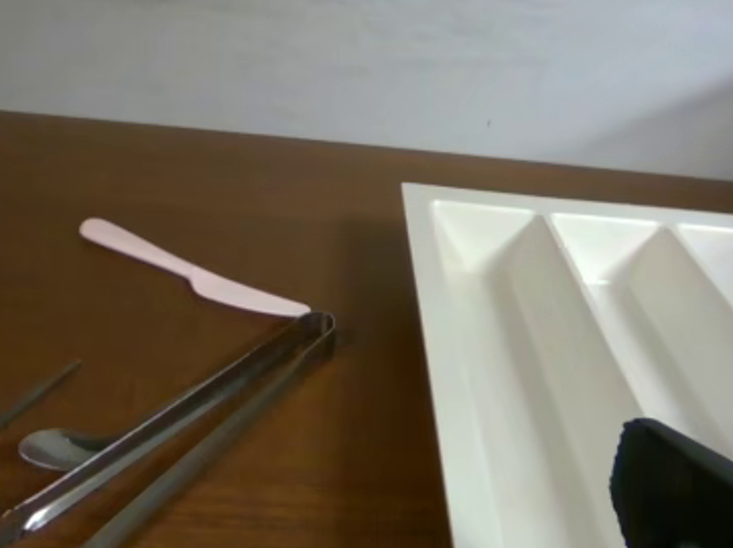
Is the gripper to the left of the white plastic knife in the image? Reply YES or NO. NO.
Looking down the gripper's axis, how far ahead of the tips is the white plastic knife? ~28.1 cm.
